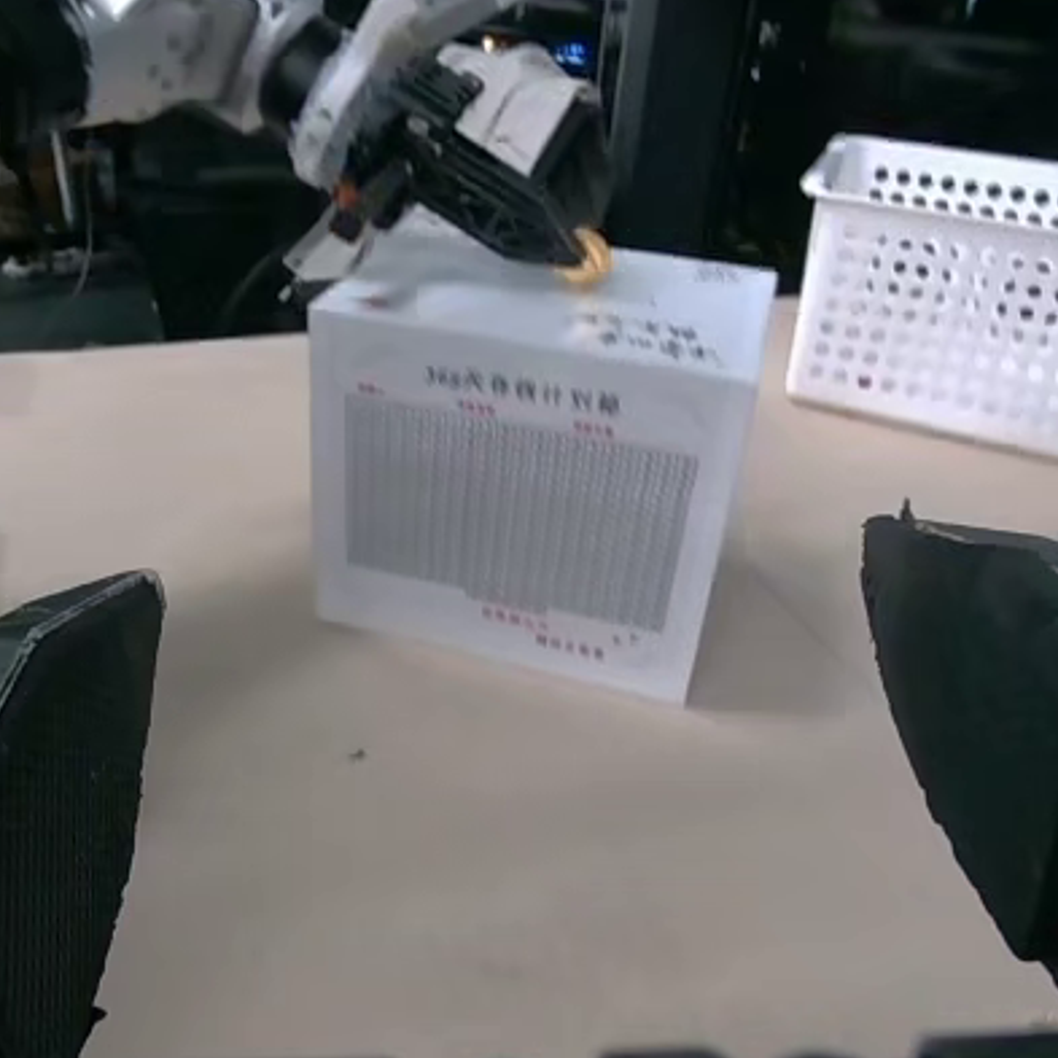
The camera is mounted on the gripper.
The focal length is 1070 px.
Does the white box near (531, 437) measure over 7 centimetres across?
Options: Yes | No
Yes
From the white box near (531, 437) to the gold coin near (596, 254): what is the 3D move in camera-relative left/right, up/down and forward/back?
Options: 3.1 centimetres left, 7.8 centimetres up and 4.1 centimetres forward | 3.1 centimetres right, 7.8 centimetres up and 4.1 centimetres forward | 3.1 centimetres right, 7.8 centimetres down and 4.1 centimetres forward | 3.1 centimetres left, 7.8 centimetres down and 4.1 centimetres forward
3.1 centimetres right, 7.8 centimetres up and 4.1 centimetres forward
